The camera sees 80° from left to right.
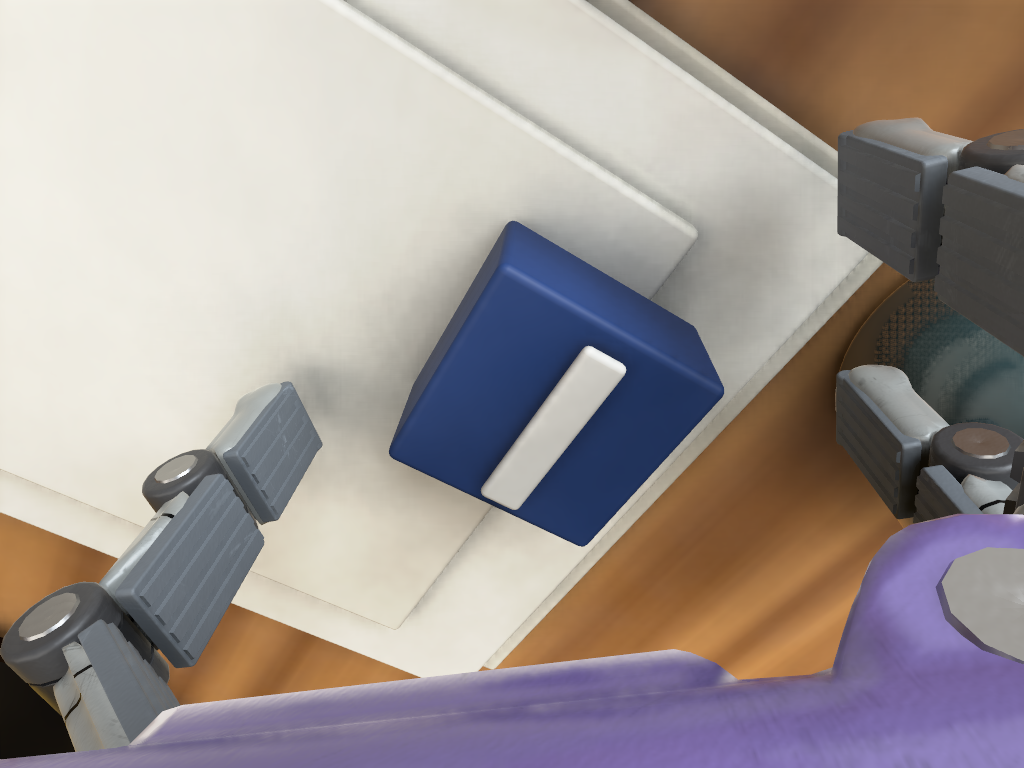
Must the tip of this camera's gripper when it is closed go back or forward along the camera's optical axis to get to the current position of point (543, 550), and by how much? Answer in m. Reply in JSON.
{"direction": "forward", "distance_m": 0.057}

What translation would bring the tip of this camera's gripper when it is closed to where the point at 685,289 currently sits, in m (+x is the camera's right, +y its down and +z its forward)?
(0.034, -0.019, 0.008)

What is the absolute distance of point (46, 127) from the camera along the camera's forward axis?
0.136 metres

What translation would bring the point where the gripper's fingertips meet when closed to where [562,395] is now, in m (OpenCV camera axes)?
(0.000, 0.007, -0.024)

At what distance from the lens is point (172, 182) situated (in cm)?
14.1

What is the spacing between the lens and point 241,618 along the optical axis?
0.266 m

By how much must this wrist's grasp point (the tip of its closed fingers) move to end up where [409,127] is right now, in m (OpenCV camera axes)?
(-0.032, -0.050, -0.015)

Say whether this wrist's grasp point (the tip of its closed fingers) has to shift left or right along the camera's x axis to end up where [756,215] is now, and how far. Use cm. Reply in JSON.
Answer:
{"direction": "right", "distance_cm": 4.8}

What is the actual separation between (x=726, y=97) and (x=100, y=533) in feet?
0.773

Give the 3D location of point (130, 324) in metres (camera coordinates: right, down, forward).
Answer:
(-0.100, -0.016, 0.160)

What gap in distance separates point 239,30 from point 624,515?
0.556 feet

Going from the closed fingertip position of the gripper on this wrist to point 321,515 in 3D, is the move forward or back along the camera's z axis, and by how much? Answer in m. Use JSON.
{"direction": "forward", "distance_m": 0.045}

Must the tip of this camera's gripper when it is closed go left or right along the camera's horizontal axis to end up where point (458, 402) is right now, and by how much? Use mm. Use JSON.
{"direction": "left", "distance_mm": 21}

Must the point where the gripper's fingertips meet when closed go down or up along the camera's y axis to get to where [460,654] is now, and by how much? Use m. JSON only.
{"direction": "down", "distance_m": 0.109}

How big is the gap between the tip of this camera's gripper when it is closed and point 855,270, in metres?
0.084

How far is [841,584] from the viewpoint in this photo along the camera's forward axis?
237 millimetres

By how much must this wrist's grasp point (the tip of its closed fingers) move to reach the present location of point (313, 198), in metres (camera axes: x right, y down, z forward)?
(-0.055, -0.038, -0.006)

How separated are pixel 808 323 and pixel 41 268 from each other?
0.200m

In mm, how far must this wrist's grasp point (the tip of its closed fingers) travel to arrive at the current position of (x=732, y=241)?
53

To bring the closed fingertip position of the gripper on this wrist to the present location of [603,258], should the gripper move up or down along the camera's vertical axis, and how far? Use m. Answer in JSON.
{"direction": "up", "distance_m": 0.025}
